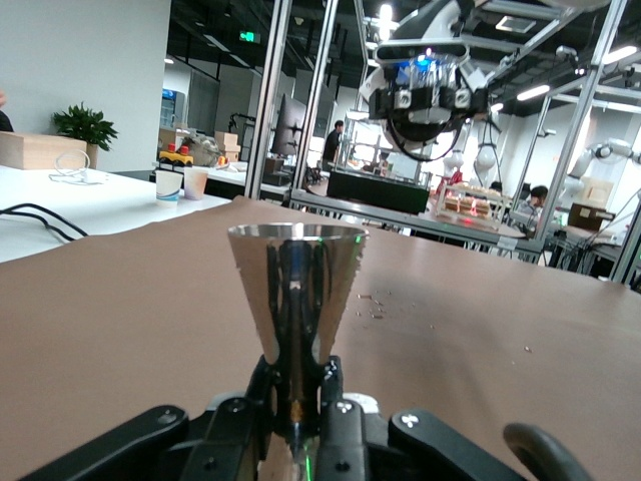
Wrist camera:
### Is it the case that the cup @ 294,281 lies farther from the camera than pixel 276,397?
no

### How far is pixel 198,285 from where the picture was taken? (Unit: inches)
20.7

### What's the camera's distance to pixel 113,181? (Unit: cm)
116.8

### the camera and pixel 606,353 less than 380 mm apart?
no

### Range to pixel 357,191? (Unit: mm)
1852

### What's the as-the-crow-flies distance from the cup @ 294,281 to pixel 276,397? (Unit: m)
0.048

